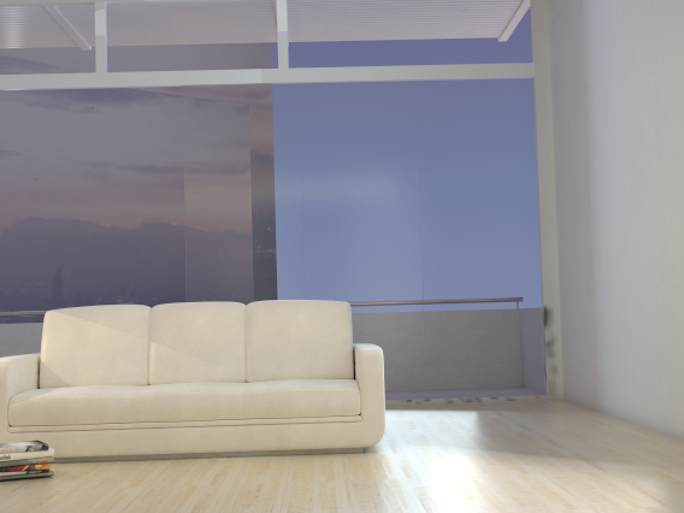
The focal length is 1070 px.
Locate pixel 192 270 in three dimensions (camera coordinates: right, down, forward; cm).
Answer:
(-126, 12, 898)

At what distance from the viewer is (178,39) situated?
10427 millimetres

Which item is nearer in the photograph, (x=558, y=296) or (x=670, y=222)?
(x=670, y=222)

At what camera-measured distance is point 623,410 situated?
7.16 metres

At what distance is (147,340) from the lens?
6.41 meters

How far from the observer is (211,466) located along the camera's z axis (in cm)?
545

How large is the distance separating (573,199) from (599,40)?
1.38 m

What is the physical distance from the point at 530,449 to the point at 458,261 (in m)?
3.45

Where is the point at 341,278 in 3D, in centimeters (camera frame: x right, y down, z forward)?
(0, 19, 901)

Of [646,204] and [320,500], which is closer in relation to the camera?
[320,500]

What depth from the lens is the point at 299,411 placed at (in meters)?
5.77

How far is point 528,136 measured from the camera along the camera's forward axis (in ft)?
29.9

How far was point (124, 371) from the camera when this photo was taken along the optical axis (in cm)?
632

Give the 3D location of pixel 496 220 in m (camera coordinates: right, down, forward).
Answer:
(1.31, -0.30, 9.06)

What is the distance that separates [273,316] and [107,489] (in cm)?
191

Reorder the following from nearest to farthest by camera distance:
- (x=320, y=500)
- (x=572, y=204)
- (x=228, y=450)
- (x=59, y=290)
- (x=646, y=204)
1. (x=320, y=500)
2. (x=228, y=450)
3. (x=646, y=204)
4. (x=572, y=204)
5. (x=59, y=290)

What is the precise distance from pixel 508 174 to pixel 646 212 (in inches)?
103

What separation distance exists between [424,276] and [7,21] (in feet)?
14.4

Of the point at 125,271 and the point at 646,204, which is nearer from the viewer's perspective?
the point at 646,204

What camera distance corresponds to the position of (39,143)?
45.7 ft

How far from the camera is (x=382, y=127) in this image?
9.08 m

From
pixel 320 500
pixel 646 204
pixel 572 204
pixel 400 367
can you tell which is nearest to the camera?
pixel 320 500

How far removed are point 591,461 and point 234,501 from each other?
1.86 m
